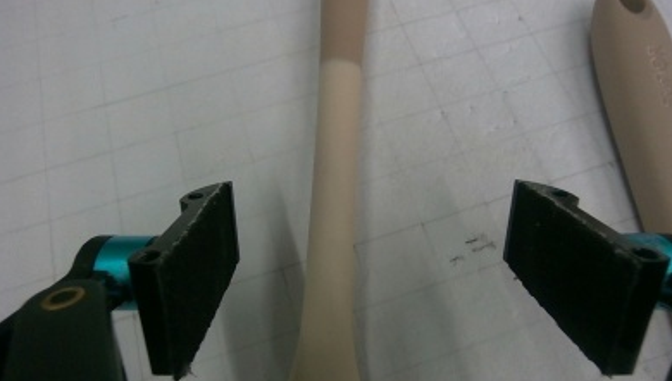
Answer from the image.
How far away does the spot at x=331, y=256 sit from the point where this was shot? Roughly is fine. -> The camera is 9 cm from the spot at x=331, y=256.
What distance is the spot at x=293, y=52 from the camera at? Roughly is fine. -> I'd estimate 15 cm.
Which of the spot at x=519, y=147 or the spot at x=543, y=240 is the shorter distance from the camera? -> Closer: the spot at x=543, y=240
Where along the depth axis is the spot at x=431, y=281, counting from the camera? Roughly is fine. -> Estimated at 12 cm.
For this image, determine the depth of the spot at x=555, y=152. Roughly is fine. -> Close to 13 cm.
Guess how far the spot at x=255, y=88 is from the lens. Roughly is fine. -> 14 cm, roughly.
